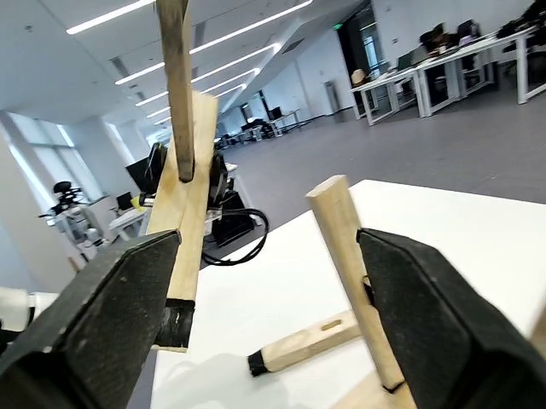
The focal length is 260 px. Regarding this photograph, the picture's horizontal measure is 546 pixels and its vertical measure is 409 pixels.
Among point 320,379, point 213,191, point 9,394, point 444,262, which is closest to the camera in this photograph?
point 9,394

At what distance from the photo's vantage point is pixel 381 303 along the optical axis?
84 millimetres

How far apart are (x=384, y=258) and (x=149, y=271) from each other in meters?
0.072

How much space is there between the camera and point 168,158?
243 millimetres

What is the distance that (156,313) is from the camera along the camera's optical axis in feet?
0.273

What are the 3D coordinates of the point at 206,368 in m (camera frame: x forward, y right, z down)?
(0.435, -0.107, 0.247)

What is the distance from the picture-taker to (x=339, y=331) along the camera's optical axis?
1.172ft

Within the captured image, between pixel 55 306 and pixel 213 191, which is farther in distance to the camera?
pixel 213 191

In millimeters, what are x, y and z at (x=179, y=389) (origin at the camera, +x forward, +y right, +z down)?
(419, -146, 273)

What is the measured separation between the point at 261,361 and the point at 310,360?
0.230 ft

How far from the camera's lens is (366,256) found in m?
0.095

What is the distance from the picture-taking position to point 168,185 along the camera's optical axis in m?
0.230

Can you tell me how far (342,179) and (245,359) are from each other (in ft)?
1.160

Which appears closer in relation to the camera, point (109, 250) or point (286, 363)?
point (109, 250)

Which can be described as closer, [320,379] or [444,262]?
[444,262]

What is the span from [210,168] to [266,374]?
30.3cm

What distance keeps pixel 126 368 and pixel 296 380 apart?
337mm

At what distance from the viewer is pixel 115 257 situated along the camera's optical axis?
68mm

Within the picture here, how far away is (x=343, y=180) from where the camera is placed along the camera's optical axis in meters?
0.184

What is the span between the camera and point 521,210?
43.3cm

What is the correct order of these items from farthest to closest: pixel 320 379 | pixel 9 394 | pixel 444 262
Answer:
pixel 320 379 > pixel 444 262 > pixel 9 394

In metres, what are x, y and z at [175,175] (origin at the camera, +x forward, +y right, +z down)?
(0.236, -0.086, -0.042)

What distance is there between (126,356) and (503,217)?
571 millimetres
